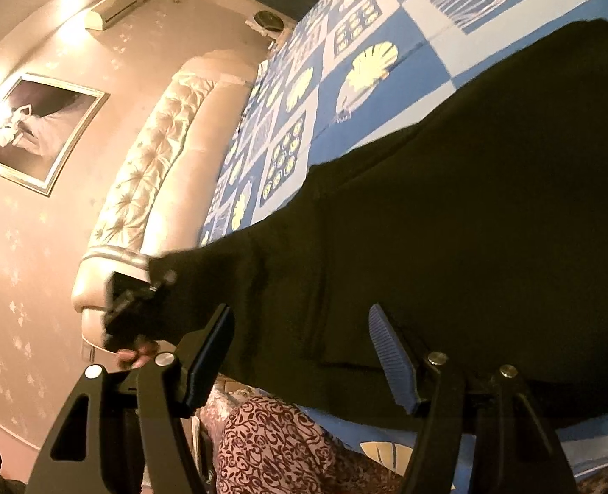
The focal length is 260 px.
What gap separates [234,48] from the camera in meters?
1.82

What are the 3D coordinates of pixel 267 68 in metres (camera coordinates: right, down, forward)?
(-0.232, -1.151, 1.382)

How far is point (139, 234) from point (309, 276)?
44.07 inches

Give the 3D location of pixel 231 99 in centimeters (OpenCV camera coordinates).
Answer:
(-44.6, -90.2, 137.0)

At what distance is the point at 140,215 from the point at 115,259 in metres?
0.25

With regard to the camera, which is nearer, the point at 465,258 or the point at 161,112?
the point at 465,258

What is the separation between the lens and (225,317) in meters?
0.10

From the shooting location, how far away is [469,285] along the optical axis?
0.11 metres

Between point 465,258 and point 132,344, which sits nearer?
point 465,258

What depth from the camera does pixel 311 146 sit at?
361 mm

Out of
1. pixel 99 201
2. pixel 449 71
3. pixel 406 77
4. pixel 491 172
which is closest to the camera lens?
pixel 491 172

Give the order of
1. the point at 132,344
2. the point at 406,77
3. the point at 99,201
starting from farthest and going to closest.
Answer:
1. the point at 99,201
2. the point at 132,344
3. the point at 406,77

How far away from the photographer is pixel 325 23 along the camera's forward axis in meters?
0.56

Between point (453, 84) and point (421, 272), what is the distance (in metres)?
0.15

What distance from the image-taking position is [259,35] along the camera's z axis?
77.98 inches

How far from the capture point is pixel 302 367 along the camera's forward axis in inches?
7.54

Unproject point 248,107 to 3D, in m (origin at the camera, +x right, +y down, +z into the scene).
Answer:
(-0.311, -0.778, 1.285)

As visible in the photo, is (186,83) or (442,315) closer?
(442,315)

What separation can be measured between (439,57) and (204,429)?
770mm

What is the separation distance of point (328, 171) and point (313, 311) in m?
0.13

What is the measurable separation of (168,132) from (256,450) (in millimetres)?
1519

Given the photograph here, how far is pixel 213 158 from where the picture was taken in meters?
1.24

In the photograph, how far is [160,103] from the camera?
4.236 ft
